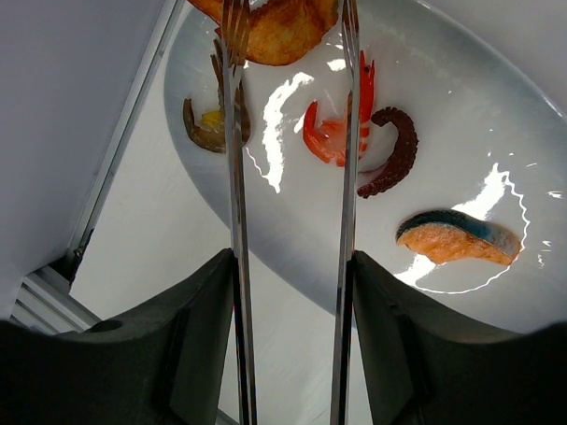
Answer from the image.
Q1. Along the approach direction, how far is the food located at (445, 234) past the fingertips (centimeters)? Answer in a sentence.
A1. Only counting the approach direction, the food located at (445, 234) is forward of the fingertip plane by 6.6 cm.

Q2. Quick one: fingertip distance to the white oval plate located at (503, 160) (centimeters)? Answer in a sentence.
A2. Right now, the white oval plate is 16.0 cm from the gripper tips.

Q3. What's the left-right separation from the fingertips to the food located at (445, 234) (centimeters)? Answer in a sentence.
A3. The horizontal offset in the image from the tool tip to the food located at (445, 234) is 9.9 cm to the right.

